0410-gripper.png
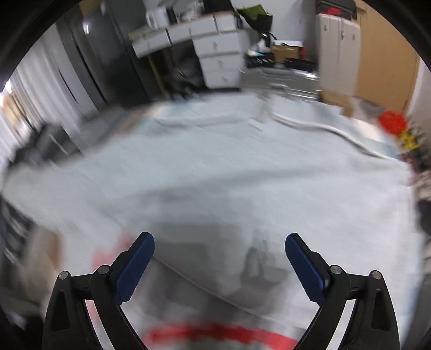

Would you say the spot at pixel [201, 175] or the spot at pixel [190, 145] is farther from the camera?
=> spot at pixel [190, 145]
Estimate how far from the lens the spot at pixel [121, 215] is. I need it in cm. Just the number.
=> 18.7
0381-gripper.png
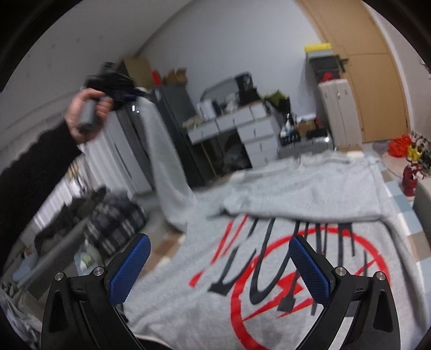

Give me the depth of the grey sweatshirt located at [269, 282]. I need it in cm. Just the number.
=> 22.4
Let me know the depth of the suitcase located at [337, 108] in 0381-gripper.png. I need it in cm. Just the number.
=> 97.1
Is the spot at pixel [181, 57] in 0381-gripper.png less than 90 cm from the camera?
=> no
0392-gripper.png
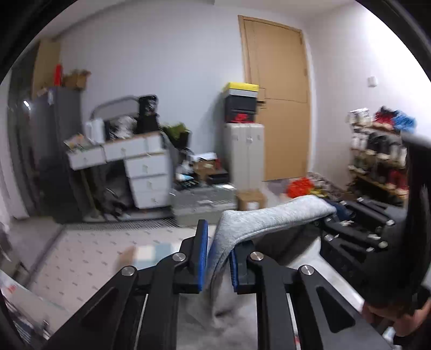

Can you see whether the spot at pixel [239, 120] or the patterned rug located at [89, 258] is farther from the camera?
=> spot at pixel [239, 120]
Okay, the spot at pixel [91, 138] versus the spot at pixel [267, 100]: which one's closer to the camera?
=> spot at pixel [91, 138]
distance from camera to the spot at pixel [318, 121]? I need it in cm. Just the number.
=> 171.2
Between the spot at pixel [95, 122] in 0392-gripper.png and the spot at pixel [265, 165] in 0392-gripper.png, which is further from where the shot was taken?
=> spot at pixel [265, 165] in 0392-gripper.png
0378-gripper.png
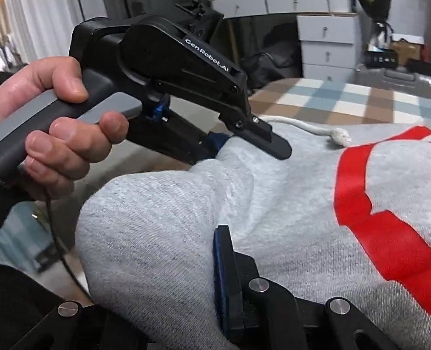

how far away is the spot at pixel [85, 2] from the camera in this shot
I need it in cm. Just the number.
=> 222.6
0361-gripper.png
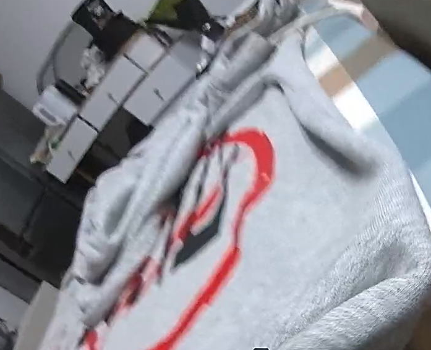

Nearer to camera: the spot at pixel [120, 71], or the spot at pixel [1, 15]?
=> spot at pixel [120, 71]
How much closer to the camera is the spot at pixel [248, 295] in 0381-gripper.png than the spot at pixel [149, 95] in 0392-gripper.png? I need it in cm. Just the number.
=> 89.9
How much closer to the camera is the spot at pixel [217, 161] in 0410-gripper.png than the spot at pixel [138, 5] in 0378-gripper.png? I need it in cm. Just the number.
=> 173.1
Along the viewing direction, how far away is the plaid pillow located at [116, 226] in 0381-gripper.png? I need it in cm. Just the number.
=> 40.9
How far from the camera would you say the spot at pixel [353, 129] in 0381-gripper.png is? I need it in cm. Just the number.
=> 96.9
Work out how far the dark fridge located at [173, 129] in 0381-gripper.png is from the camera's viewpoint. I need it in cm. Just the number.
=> 186.3
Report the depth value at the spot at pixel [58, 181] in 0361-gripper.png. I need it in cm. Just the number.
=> 207.3
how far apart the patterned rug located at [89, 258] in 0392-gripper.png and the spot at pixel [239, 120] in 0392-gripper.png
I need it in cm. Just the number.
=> 161.3
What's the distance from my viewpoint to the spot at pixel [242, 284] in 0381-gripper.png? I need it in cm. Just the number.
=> 24.3
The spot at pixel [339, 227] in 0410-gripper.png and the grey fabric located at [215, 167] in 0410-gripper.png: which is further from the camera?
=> grey fabric located at [215, 167] in 0410-gripper.png
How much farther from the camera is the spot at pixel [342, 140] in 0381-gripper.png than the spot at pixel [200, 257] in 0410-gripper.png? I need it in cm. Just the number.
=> 92.9
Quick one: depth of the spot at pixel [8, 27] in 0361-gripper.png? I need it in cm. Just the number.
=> 199.3
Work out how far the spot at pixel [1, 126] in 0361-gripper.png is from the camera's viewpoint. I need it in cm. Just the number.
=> 202.5
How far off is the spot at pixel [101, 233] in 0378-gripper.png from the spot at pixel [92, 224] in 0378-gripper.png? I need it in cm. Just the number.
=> 0.5
